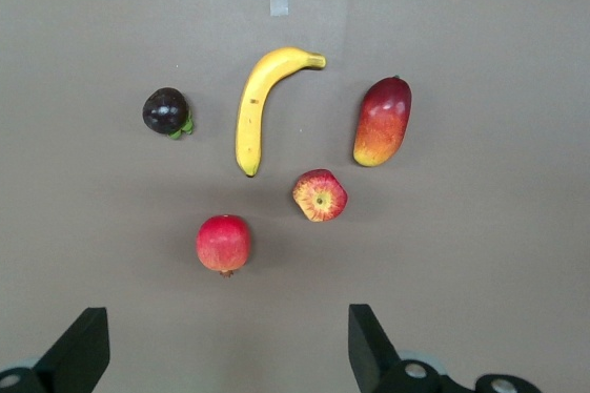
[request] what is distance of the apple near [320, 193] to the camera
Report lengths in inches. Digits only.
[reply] 21.1
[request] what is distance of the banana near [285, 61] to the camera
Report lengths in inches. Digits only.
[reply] 21.0
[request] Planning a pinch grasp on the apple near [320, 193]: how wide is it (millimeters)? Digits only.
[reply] 61
